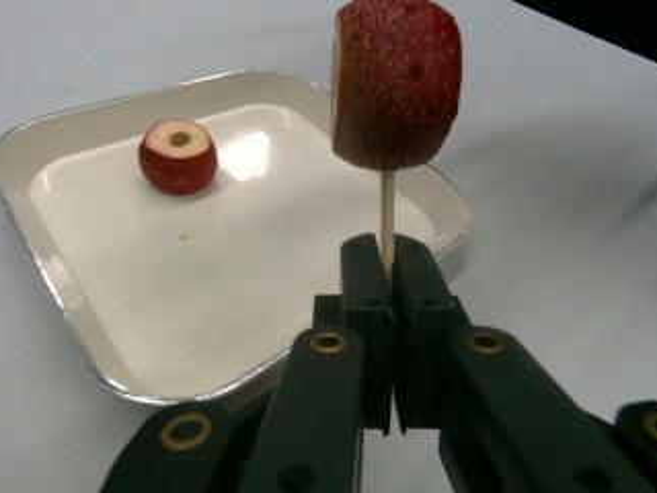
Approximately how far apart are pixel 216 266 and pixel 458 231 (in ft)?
0.309

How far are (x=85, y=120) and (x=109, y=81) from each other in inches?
2.56

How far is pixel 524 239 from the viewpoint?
7.92 inches

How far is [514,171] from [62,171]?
0.219 m

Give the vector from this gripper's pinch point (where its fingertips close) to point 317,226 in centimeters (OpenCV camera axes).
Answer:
(-1.6, -1.6, 7.3)

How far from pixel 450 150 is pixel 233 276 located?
0.475ft

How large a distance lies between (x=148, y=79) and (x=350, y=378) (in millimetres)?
249

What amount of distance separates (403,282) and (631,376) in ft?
0.415

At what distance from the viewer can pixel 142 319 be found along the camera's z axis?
0.485 ft

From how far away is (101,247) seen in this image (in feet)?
0.545

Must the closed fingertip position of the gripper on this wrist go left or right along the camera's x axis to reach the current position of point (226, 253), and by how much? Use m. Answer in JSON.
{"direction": "left", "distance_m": 0.050}

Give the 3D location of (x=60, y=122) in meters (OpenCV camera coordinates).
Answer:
(-0.115, -0.053, 0.191)

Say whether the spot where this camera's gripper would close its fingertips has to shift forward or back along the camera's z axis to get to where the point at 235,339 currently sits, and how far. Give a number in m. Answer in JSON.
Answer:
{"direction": "forward", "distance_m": 0.033}

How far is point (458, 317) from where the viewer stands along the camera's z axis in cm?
7.6

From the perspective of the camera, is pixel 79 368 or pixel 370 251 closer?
pixel 370 251

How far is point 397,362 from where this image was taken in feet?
0.267

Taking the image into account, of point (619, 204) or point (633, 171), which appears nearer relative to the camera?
point (619, 204)

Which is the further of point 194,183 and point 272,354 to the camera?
point 194,183

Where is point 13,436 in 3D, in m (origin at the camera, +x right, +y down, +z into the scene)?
(-0.085, 0.051, 0.121)

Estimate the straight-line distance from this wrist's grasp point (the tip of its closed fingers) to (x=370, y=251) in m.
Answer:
0.020

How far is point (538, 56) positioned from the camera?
1.173ft

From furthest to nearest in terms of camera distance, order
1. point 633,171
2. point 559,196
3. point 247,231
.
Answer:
point 633,171 > point 559,196 > point 247,231

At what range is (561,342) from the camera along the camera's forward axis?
164mm

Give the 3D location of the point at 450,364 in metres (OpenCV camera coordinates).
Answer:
(0.019, 0.018, 0.067)

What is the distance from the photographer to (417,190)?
0.663 ft

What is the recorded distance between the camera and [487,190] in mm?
224

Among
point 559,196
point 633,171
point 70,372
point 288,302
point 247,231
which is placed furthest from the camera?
point 633,171
